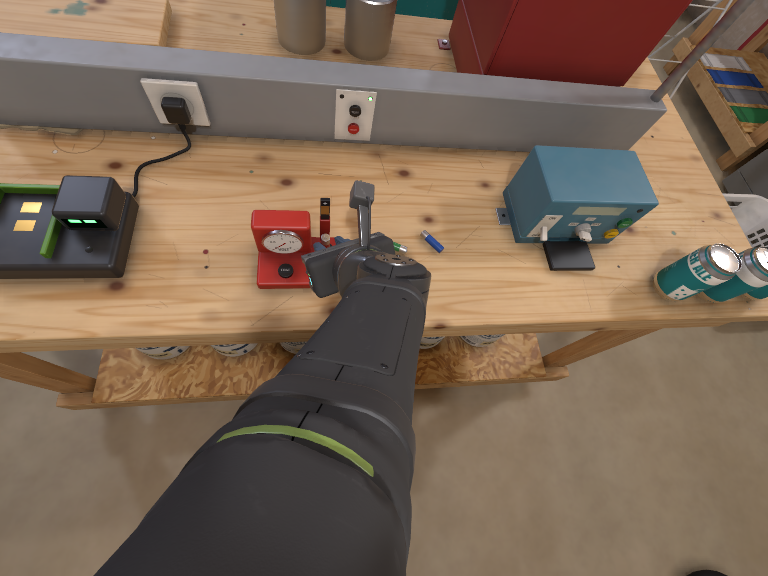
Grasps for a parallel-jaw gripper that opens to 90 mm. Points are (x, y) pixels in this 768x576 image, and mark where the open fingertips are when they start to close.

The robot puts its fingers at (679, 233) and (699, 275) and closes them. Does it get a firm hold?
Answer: No

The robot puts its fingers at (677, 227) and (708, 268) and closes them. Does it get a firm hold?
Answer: No

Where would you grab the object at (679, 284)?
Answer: [[690, 246], [725, 288]]

